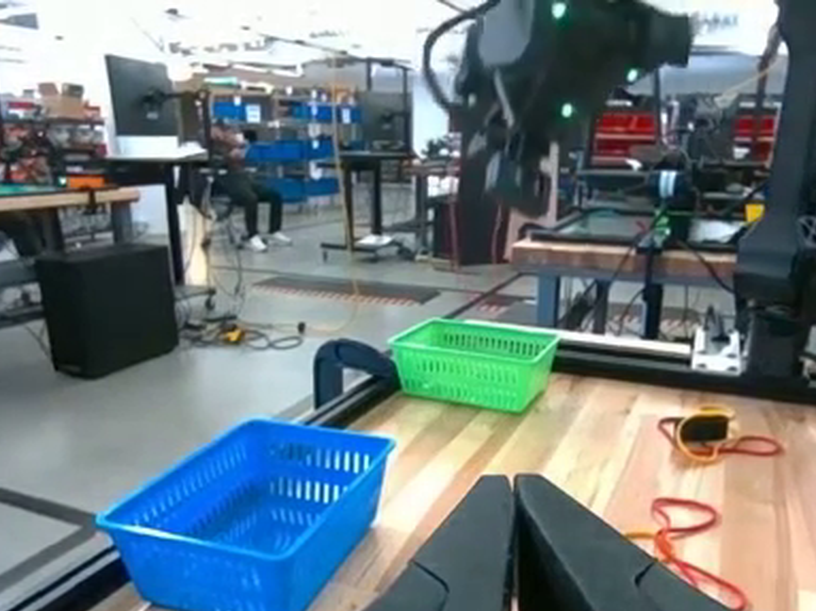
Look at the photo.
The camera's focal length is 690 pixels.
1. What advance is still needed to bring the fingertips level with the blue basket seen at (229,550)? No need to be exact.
19 cm
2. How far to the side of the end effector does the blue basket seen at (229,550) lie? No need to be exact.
left: 12 cm
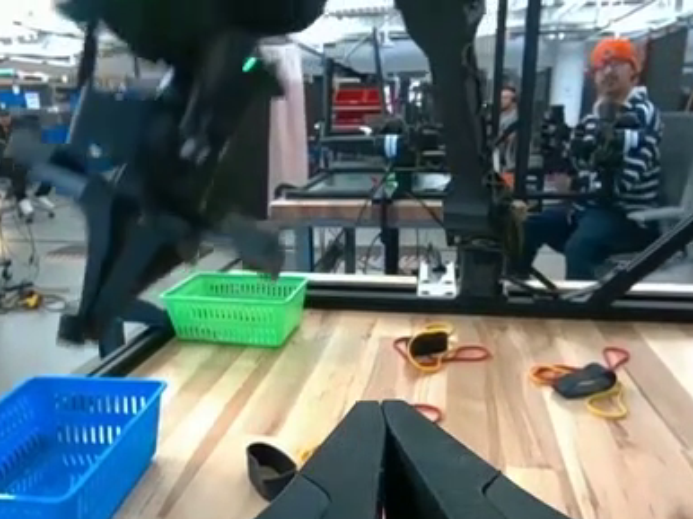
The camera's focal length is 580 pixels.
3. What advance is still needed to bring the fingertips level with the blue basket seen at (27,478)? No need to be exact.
26 cm
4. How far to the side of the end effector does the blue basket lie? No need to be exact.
left: 23 cm
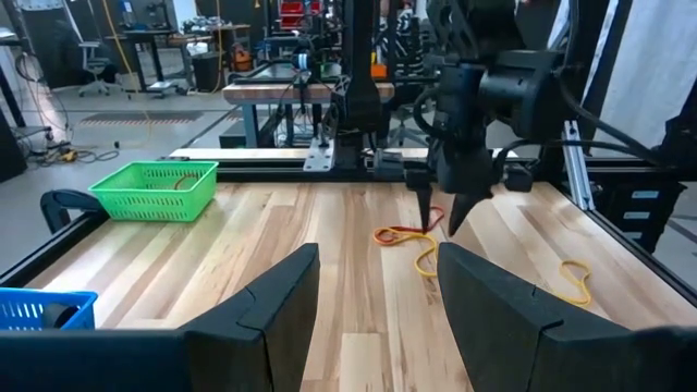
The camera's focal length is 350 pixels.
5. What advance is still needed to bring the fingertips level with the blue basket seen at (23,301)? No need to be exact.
16 cm
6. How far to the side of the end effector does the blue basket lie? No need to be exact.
left: 29 cm
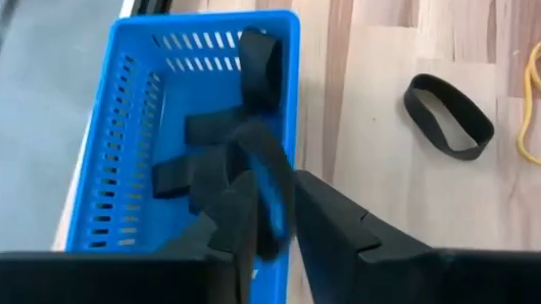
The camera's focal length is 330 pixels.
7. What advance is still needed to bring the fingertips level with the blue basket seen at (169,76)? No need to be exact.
14 cm
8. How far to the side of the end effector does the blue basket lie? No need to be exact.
left: 7 cm
